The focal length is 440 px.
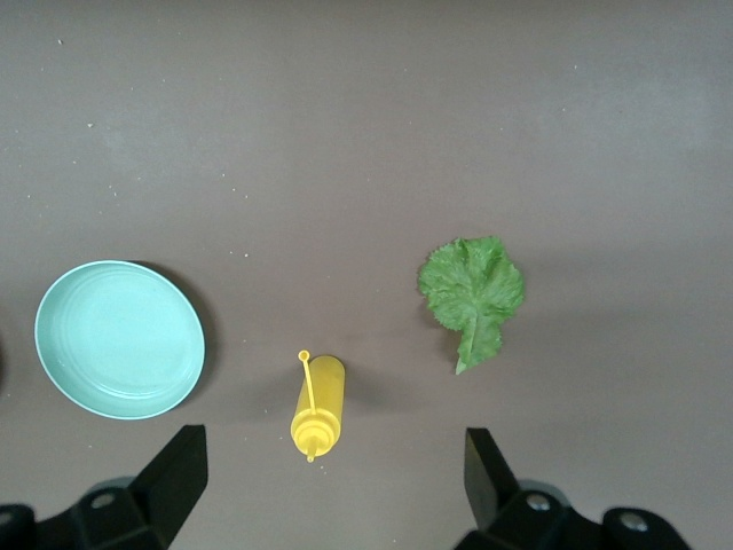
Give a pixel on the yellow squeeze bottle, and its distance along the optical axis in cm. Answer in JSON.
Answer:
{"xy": [317, 407], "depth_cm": 42.2}

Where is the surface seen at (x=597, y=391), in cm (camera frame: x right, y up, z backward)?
(29.4, -14.8, -56.8)

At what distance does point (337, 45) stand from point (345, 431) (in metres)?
0.463

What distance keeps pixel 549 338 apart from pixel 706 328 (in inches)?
7.83

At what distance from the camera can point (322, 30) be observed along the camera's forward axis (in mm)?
477

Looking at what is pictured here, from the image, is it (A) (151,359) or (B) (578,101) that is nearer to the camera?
(B) (578,101)

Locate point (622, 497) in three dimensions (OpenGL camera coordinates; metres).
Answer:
(0.346, -0.302, -0.600)

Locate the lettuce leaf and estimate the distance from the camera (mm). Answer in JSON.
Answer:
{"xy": [472, 293], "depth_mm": 527}

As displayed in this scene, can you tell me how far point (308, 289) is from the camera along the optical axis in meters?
0.536

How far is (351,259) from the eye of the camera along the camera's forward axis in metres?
0.529

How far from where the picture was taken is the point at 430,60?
1.589 feet

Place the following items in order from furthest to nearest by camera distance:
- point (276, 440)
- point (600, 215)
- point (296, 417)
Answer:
point (276, 440) → point (600, 215) → point (296, 417)

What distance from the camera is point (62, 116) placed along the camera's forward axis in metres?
0.493

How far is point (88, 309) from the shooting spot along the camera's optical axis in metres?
0.531

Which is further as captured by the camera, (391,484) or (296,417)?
(391,484)

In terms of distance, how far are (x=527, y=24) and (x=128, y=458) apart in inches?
28.31

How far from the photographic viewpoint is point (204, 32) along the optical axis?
0.476 meters

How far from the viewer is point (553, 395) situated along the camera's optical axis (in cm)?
56.8

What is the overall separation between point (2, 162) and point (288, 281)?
0.350m
